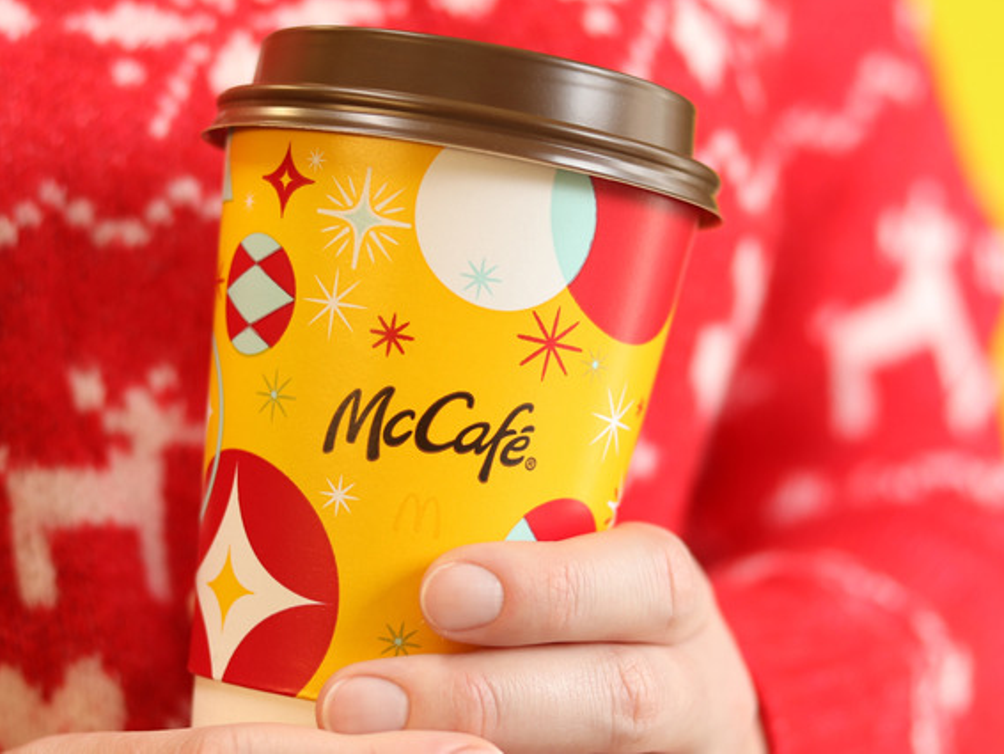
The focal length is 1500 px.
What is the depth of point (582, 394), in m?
0.28
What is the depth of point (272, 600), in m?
0.28
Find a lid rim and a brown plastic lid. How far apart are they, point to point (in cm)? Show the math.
Lid rim: pixel (502, 144), depth ≈ 26.4 cm
Brown plastic lid: pixel (474, 105), depth ≈ 26.2 cm
Difference in the image plane ≈ 0.8 cm
Depth difference = 26.4 - 26.2 = 0.2 cm
Straight-line distance = √(difference in the image plane² + depth difference²) = √(0.8² + 0.2²) = 0.8 cm
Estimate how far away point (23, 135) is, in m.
0.32
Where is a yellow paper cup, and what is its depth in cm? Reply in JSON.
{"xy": [419, 332], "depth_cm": 27.3}
